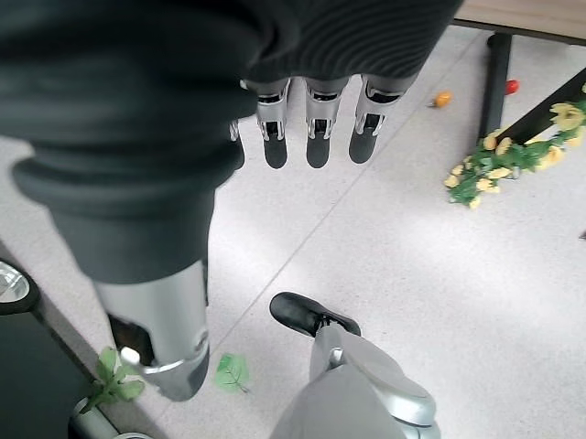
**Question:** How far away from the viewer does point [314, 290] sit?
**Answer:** It's about 23.9 inches away.

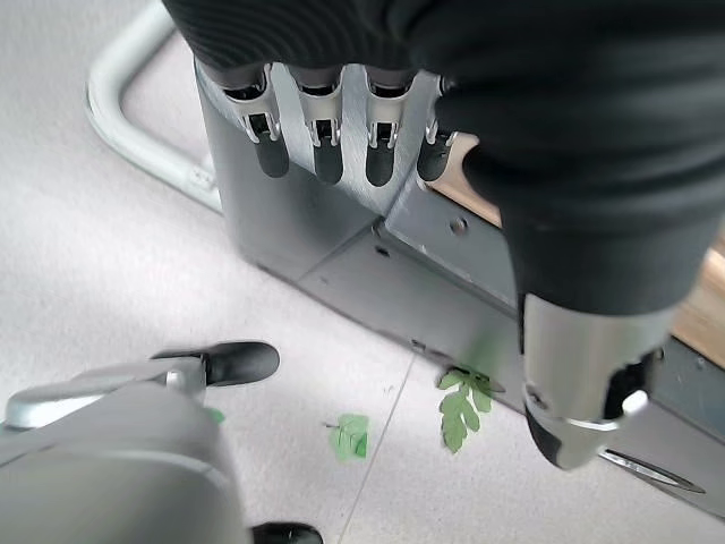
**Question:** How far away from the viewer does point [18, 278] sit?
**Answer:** It's about 20.4 inches away.

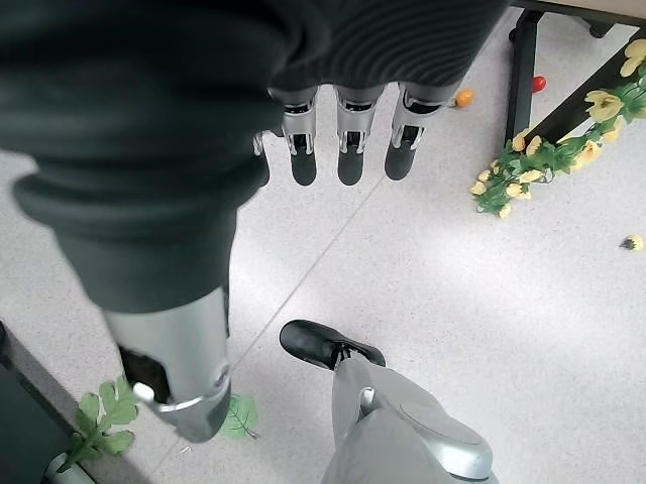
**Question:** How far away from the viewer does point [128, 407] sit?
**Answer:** It's about 22.5 inches away.

